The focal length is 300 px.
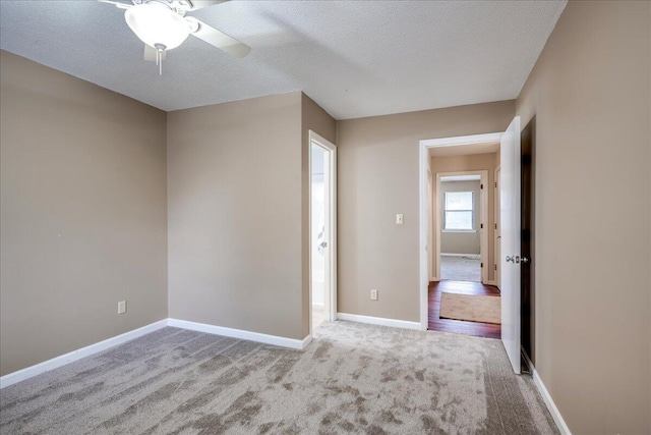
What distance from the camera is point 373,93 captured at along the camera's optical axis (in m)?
2.89

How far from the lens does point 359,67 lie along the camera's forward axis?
240cm

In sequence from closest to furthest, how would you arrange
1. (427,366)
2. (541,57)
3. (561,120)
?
(561,120)
(541,57)
(427,366)

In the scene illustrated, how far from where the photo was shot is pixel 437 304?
14.2 ft

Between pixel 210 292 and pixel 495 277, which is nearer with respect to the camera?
pixel 210 292

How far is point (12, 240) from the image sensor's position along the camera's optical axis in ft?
7.36

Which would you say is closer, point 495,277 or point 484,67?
point 484,67

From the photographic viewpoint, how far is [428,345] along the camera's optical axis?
9.55 feet

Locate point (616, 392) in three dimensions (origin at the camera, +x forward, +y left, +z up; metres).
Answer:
(1.19, -1.15, -0.69)

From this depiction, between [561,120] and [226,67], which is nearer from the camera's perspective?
[561,120]

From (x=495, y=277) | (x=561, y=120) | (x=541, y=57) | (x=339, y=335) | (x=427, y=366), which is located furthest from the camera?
(x=495, y=277)

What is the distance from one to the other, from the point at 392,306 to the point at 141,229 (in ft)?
9.44

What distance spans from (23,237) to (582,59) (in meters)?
3.79

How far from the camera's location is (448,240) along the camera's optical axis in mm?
9555

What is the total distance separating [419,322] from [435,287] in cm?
221

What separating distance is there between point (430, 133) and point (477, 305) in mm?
2544

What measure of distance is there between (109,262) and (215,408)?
1847mm

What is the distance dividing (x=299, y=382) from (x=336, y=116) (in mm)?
2792

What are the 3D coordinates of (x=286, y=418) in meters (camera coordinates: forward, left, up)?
(1.87, 0.24, -1.24)

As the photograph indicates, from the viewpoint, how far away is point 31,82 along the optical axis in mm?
2330

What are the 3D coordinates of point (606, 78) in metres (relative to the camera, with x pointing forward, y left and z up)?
(1.27, -1.18, 0.58)

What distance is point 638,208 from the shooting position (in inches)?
41.6

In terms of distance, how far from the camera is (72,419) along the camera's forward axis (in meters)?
1.86
